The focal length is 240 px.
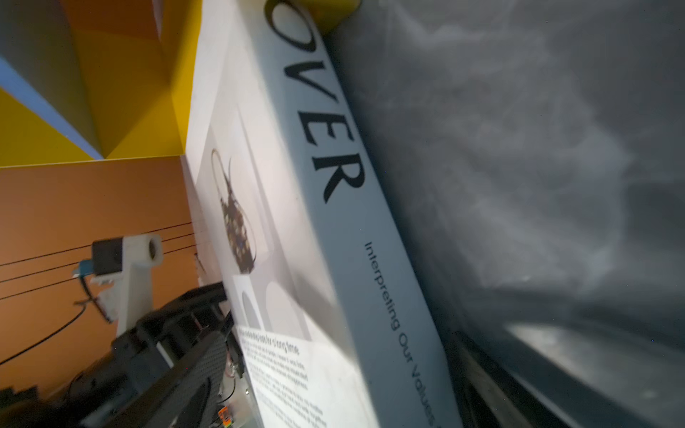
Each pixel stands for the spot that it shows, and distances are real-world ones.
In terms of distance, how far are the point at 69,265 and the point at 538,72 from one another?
894 millimetres

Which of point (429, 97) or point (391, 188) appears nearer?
point (429, 97)

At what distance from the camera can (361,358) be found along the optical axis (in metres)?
0.075

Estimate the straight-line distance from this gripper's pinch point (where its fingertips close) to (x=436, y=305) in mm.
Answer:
49

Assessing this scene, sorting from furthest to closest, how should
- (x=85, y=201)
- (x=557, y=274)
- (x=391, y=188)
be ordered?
(x=85, y=201) > (x=391, y=188) > (x=557, y=274)

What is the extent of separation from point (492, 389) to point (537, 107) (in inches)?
3.01

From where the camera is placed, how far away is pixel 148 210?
0.661 meters

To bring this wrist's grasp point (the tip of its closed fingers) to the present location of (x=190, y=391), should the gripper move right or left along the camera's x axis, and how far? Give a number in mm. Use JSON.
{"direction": "left", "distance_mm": 43}

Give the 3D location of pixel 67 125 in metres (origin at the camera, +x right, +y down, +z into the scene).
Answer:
(-0.273, -0.079, 0.245)

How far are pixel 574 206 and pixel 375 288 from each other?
0.203ft

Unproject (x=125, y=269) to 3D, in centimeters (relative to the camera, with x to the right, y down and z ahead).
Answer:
(-19.3, 5.4, 22.2)

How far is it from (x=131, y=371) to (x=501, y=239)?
0.262 meters

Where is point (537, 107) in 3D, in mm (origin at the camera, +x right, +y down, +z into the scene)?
(59, -27, 70)

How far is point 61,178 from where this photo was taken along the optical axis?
53.9cm

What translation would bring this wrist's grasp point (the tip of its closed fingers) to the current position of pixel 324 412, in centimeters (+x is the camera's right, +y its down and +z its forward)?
(-0.3, 2.9, 0.5)

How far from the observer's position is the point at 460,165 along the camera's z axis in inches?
3.50

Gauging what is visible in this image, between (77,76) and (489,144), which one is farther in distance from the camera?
(77,76)

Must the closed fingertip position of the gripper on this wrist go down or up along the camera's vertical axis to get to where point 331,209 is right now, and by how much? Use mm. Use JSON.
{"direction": "up", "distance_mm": 50}

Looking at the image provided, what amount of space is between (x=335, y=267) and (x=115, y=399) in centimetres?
25.6

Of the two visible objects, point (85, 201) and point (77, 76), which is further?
point (85, 201)

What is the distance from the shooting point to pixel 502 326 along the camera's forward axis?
0.288 ft

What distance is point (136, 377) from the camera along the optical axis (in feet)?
0.613

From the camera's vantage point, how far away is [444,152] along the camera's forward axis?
3.64 inches

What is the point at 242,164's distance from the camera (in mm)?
114

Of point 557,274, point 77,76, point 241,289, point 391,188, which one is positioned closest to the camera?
point 557,274

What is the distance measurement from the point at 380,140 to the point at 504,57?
0.053 metres

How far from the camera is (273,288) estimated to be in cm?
11.6
